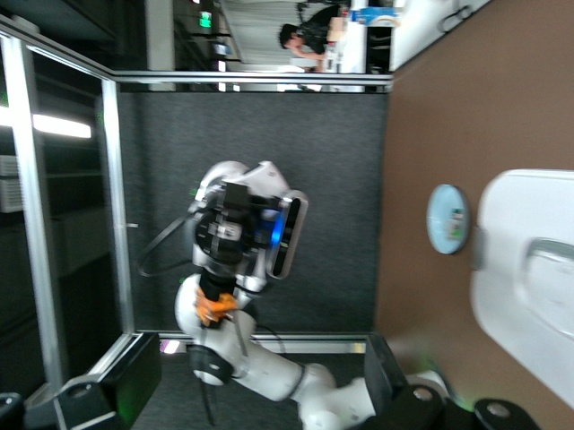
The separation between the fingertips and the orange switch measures 41 cm.
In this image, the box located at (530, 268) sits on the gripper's right.
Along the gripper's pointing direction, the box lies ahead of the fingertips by 24 cm.
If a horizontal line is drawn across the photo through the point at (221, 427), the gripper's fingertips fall above it.
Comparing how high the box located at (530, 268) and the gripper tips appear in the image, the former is higher.
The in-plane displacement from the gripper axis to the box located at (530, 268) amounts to 30 cm right and 3 cm down.
